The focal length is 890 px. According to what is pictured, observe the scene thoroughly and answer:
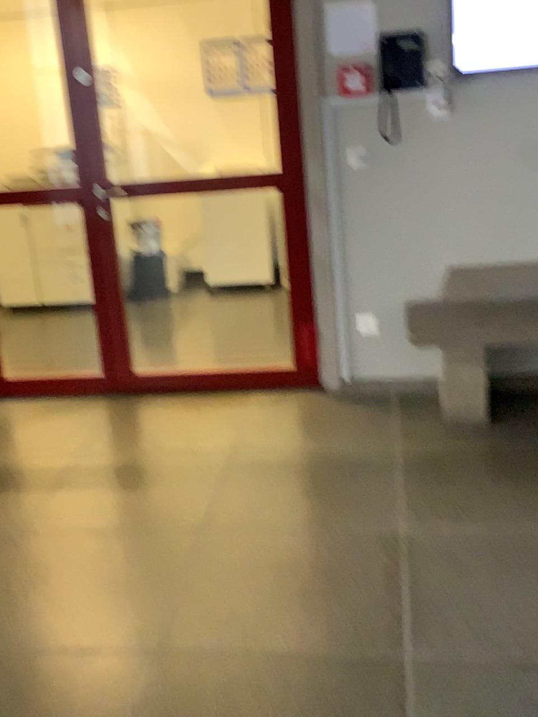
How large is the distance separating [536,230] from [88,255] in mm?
2159

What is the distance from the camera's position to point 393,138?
398 cm

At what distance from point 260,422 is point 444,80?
1.76 m

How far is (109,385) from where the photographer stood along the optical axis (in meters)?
4.57

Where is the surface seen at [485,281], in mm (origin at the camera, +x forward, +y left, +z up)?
(4009, -975, 350)

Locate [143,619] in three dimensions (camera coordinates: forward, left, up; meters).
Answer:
(2.75, 0.38, -0.78)

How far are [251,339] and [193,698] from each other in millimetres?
2491

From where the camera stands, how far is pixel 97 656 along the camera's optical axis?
261 cm

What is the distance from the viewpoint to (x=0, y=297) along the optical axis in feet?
15.8

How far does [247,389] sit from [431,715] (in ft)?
7.99

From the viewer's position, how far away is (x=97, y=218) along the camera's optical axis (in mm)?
4368

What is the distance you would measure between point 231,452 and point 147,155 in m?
1.56

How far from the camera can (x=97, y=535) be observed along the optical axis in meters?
3.26

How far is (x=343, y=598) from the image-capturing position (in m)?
2.76

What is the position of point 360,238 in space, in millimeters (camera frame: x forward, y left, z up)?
(4137, -427, 558)

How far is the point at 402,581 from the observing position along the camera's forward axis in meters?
2.81

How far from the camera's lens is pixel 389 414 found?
4.19 meters

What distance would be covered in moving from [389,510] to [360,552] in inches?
11.3
